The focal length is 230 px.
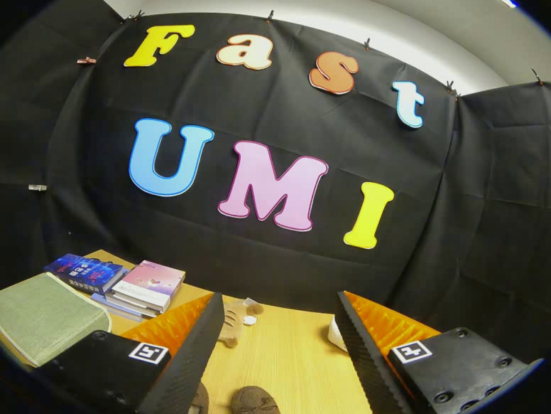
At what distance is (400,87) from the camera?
885mm

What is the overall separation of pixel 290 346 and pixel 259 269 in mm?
387

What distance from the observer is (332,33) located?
84.6cm

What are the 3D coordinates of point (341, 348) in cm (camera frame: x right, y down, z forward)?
(18.4, 46.3, 52.9)

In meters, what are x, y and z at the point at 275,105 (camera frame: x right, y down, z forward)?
(-0.002, -0.457, 0.839)

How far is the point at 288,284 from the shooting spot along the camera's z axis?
2.938 ft

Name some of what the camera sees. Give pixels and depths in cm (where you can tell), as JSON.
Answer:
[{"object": "blue book", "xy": [82, 271]}, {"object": "green cloth-covered storage box", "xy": [40, 315]}, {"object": "wooden table", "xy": [292, 357], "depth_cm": 49.6}, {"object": "small tan plush toy", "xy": [233, 319], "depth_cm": 58.1}]

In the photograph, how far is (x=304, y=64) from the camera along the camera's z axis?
0.84 metres

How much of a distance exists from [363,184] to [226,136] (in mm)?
586

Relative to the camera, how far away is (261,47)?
811 millimetres

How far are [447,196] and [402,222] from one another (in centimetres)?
31.0

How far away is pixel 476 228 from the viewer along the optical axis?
73.0 cm

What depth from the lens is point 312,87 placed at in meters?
0.85

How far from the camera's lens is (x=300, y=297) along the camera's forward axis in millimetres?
905

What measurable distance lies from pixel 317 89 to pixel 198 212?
0.75 metres
